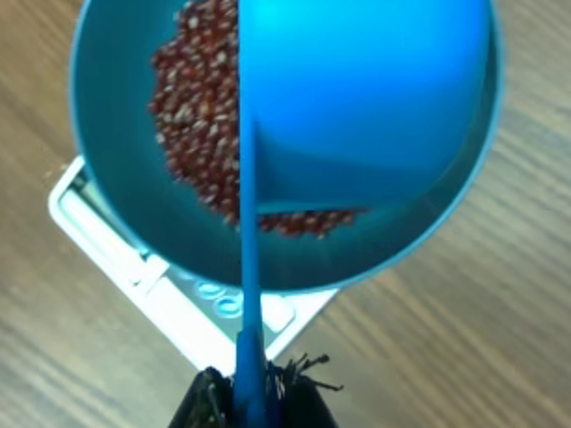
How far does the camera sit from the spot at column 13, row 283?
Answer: about 36.0 centimetres
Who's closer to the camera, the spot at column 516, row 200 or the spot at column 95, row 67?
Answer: the spot at column 95, row 67
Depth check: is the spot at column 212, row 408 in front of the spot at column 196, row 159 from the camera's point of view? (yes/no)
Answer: yes
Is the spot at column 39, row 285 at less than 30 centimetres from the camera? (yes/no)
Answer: no
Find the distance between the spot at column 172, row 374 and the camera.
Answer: about 34.3 centimetres
